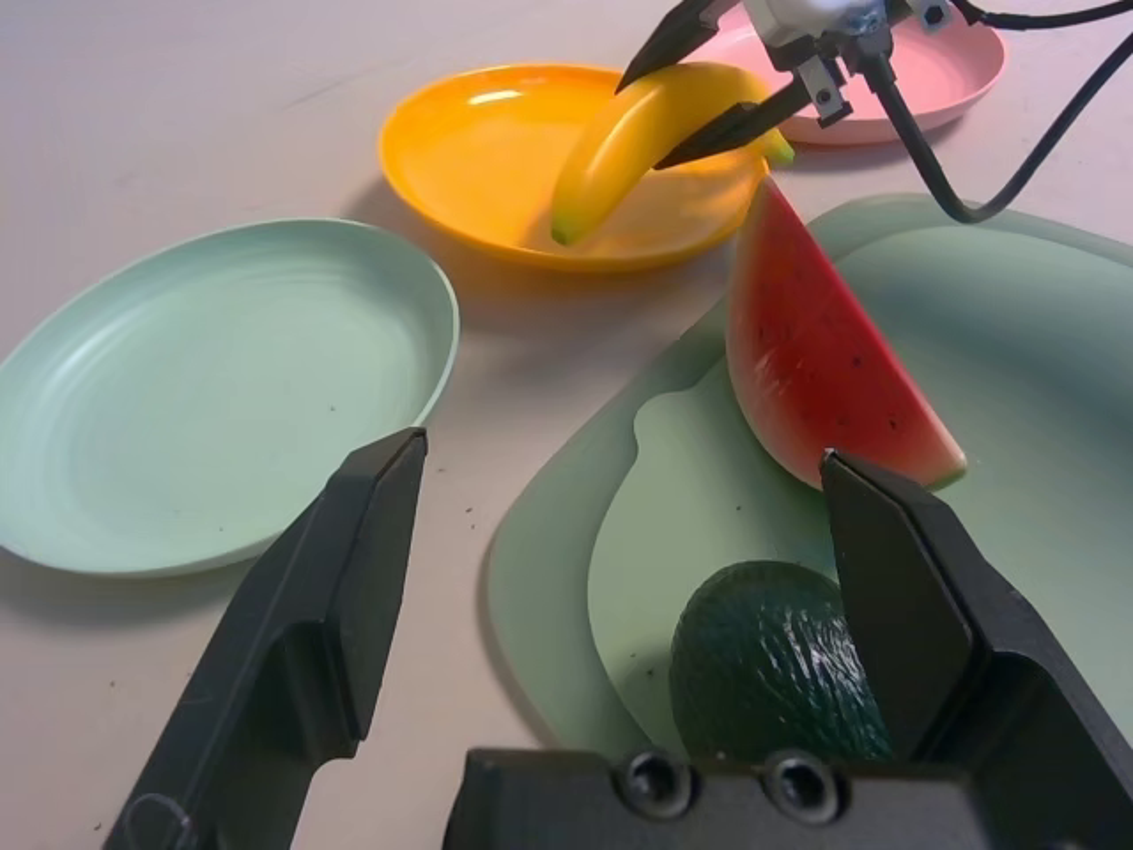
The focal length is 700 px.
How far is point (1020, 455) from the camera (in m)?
0.244
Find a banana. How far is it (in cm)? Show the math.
Pixel: (636, 149)
Edge pixels: (611, 98), (657, 158)
Span in the image = sqrt((657 - 611)**2 + (158 - 98)**2) = 76 px
Real span ~ 3.4 cm
Depth = focal length * real span / span in the image = 700 * 3.4 / 76 = 31.3 cm
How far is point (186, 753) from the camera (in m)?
0.064
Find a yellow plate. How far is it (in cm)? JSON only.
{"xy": [470, 186], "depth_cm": 38.1}
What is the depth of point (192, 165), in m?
0.437
